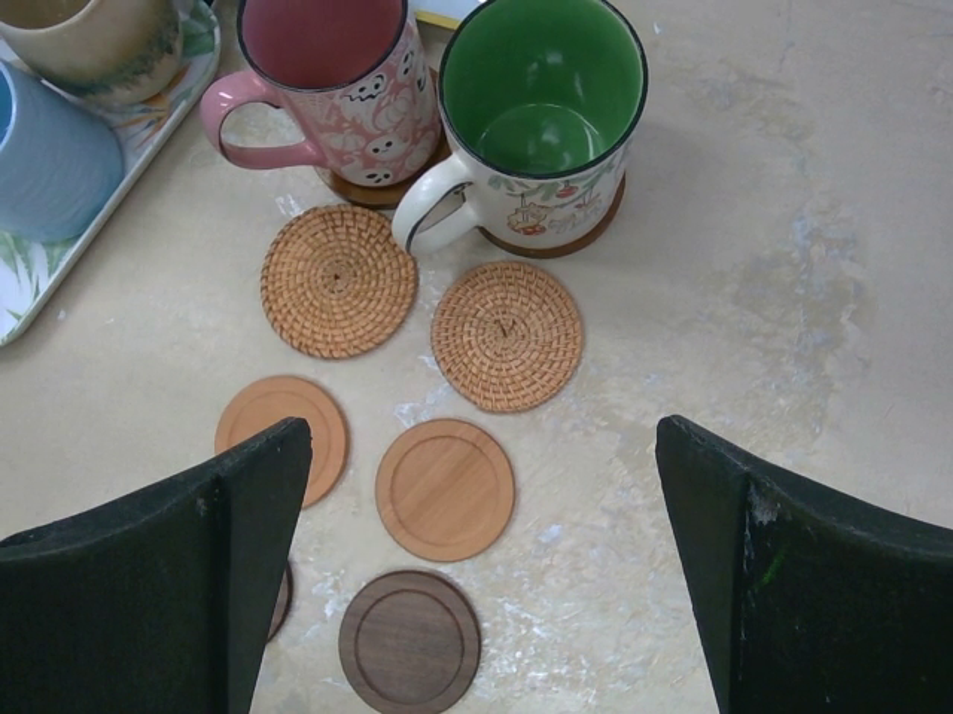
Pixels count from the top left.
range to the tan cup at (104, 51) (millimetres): 354
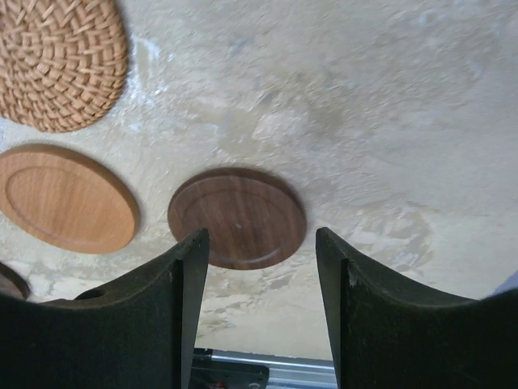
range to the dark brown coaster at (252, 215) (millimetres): 199
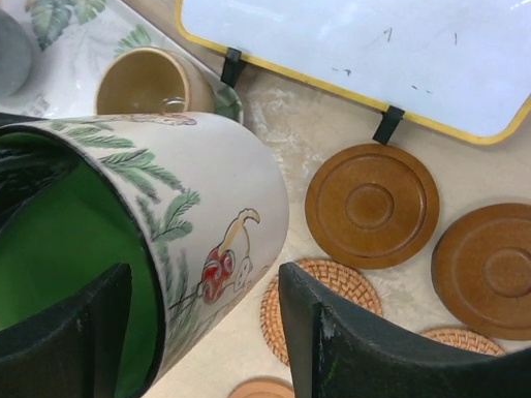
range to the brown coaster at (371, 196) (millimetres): 353
